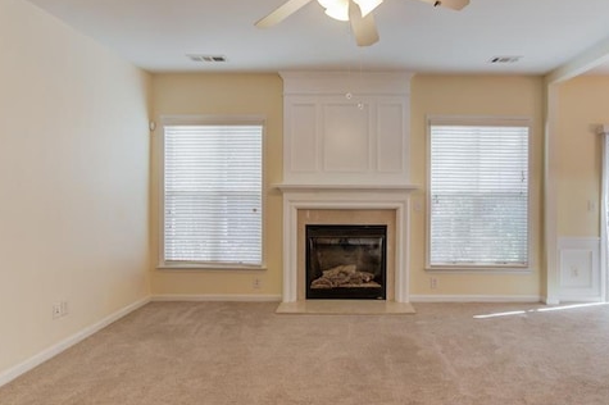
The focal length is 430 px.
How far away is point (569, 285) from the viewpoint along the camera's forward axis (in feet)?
15.5

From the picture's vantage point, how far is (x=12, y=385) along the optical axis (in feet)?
9.84

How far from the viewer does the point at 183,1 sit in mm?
2981

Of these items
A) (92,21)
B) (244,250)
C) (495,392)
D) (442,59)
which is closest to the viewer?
(495,392)

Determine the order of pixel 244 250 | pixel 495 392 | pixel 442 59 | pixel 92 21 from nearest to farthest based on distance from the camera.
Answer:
pixel 495 392 < pixel 92 21 < pixel 442 59 < pixel 244 250

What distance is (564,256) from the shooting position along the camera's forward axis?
4724mm

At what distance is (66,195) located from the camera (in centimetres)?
361

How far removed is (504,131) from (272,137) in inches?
105

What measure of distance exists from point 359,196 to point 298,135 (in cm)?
99

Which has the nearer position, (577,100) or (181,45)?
(181,45)

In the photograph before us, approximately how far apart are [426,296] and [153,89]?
155 inches

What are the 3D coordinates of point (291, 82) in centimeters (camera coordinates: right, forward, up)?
(-14, 487, 136)

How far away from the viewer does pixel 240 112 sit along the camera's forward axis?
16.4 feet

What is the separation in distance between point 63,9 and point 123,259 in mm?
2377

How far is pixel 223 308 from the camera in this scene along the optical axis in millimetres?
4756

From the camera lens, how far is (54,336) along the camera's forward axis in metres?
3.52

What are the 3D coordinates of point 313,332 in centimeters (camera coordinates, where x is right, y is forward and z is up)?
(9, 391, -115)

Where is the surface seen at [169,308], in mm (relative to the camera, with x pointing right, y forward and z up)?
(-1429, 4832, -1127)

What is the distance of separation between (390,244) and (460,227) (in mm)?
838

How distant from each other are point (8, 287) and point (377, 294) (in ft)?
11.2

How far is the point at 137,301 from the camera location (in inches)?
192

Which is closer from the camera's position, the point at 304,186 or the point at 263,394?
the point at 263,394
